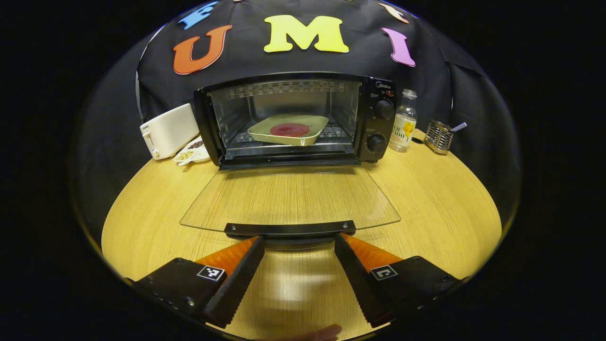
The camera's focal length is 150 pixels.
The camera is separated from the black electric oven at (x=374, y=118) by 20.6cm.
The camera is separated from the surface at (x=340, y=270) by 13.3cm.
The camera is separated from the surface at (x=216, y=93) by 18.1cm.
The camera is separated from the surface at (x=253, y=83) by 16.9cm.
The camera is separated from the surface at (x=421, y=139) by 42.6cm.
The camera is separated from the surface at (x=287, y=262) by 14.6cm.
